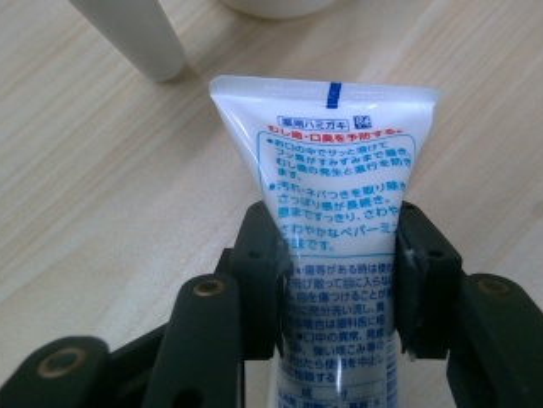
> Say the depth of the point at (435, 313).
The depth is 7.5 centimetres.
> Give me the range from the camera to the tube at (335, 211).
Its depth is about 8.5 centimetres.
> Is the point at (270, 313) nearer the camera than the point at (482, 250) is?
Yes
> depth check: the point at (141, 16) vs the point at (413, 77), which is farther
The point at (413, 77) is further away.
> Find the depth of the point at (513, 260).
Roughly 12.4 centimetres from the viewpoint.
> Give the 3D distance separating the point at (413, 77) and the tube at (335, 211).
About 8.0 centimetres apart.
> Depth to the point at (540, 243), please.
I'd say 12.4 centimetres.
> Find the real distance, not the image one, between the point at (141, 16) and the point at (482, 250).
Approximately 13.1 centimetres.
